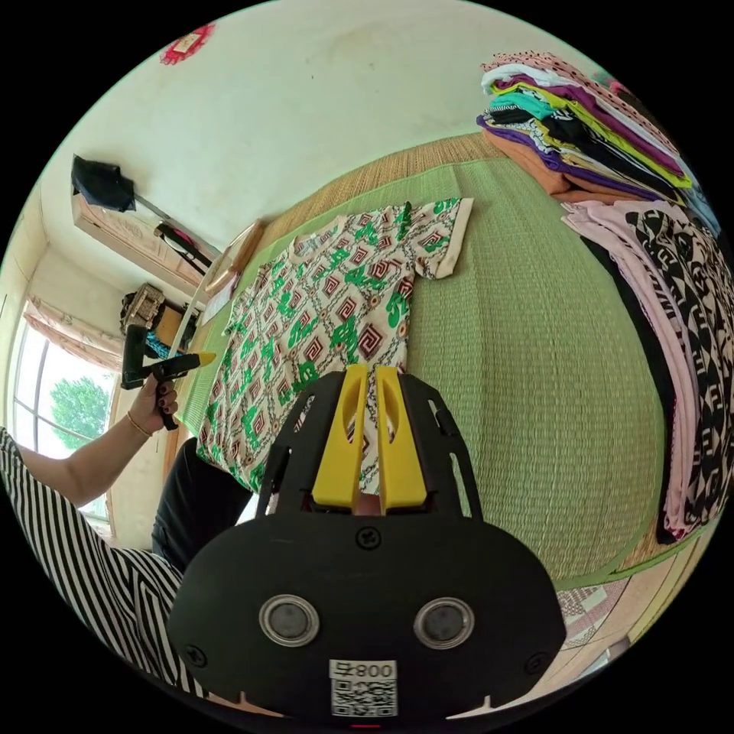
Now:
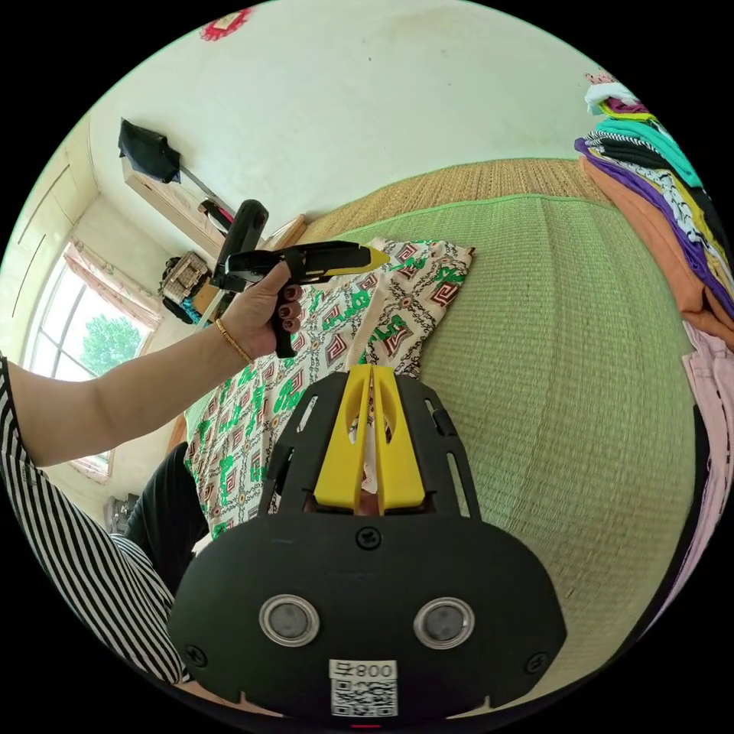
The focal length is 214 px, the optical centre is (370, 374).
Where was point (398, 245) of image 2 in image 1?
[357, 216]
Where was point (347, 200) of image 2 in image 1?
[299, 199]
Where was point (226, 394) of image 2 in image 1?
[229, 372]
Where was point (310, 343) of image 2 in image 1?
[306, 294]
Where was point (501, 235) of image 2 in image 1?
[428, 194]
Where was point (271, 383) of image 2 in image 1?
[278, 334]
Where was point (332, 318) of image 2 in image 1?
[320, 273]
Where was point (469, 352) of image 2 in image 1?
[423, 253]
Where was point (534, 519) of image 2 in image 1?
[494, 308]
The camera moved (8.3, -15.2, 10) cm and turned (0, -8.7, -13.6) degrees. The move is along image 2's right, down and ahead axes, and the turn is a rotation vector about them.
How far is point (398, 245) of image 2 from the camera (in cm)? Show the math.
Match in image 1: (357, 216)
Lens distortion: too large to triangulate
Depth ≈ 37.3 cm
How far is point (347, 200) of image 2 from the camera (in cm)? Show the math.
Match in image 1: (299, 199)
Lens distortion: too large to triangulate
Depth ≈ 71.8 cm
